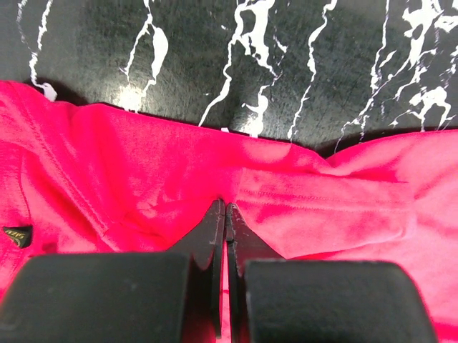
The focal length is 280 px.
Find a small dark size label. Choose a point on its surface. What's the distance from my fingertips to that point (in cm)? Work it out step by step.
Where the fingertips would meet: pixel (226, 210), depth: about 14.9 cm
Small dark size label: pixel (19, 235), depth: about 18.2 cm
Forward = object depth - fingertip depth = 18.2 - 14.9 = 3.3 cm
Right of the fingertips: about -13.7 cm
Down from the fingertips: about 2.1 cm
Straight-line distance = sqrt(forward^2 + right^2 + down^2) = sqrt(3.3^2 + (-13.7)^2 + 2.1^2) = 14.2 cm
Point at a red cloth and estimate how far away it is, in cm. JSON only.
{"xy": [104, 178], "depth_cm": 17.0}
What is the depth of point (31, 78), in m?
0.160
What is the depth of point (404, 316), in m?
0.030
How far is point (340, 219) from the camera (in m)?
0.189
